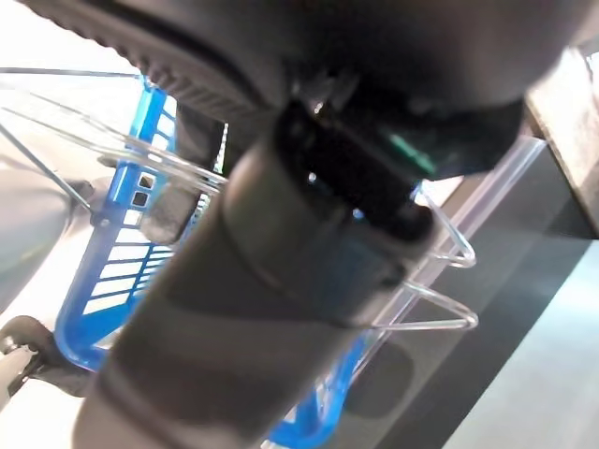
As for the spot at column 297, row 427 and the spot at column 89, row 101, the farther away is the spot at column 89, row 101.
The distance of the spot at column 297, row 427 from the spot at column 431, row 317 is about 329 mm.
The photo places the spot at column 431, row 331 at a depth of 481 mm.
